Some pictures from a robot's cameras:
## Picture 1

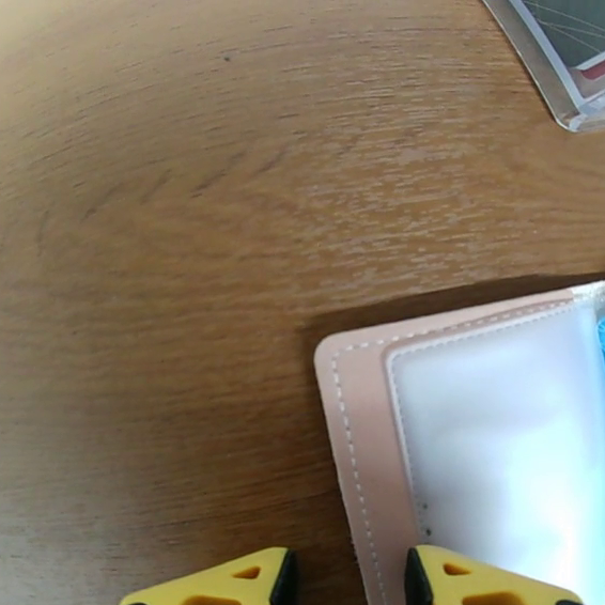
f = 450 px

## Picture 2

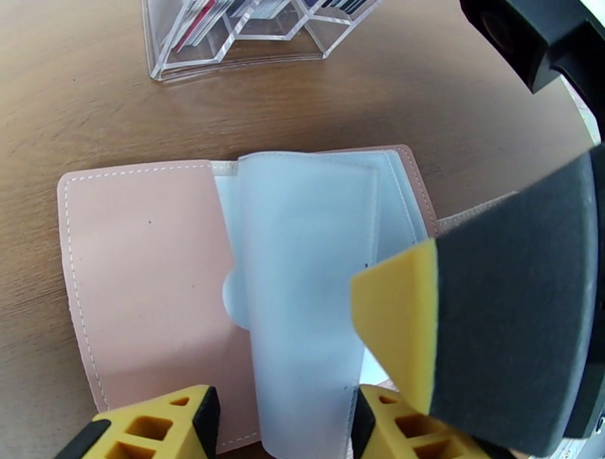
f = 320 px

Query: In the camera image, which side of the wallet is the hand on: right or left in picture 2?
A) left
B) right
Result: B
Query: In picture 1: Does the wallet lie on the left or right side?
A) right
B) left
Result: A
